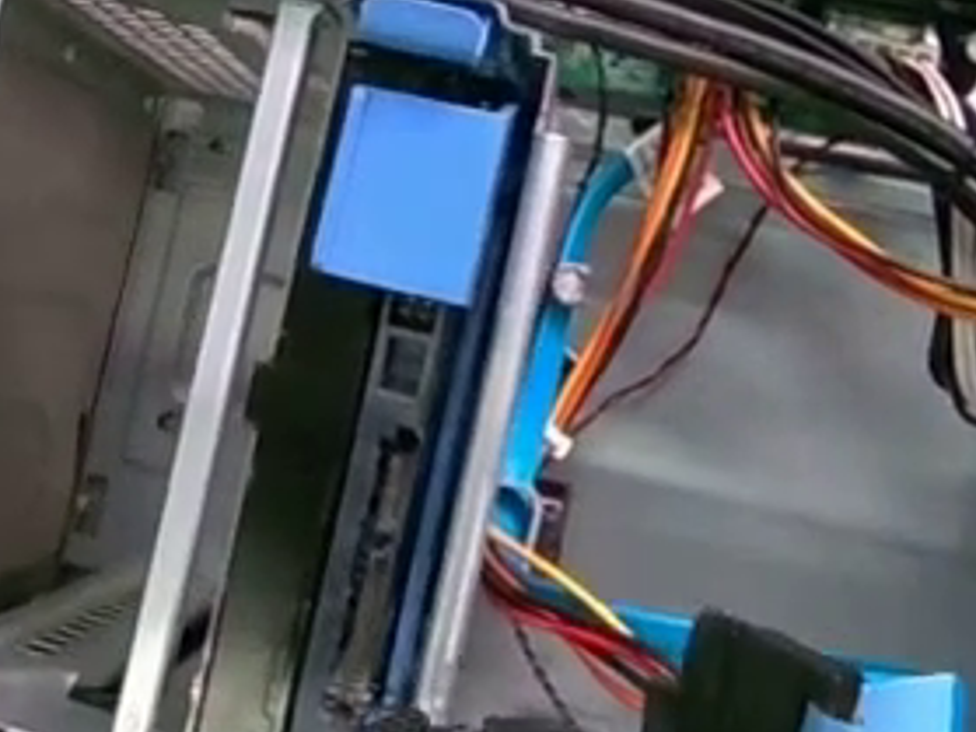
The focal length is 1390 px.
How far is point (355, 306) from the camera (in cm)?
19.0
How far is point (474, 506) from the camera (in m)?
0.196
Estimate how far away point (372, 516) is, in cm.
19.0
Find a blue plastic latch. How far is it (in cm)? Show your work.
Location: (418, 169)
Edge pixels: (390, 289), (430, 100)
Apparent span = sqrt((430 - 390)^2 + (289 - 100)^2) = 193 px
Physical span ≈ 2.6 cm
Distance = focal length * physical span / apparent span = 1390 * 2.6 / 193 = 18.7 cm
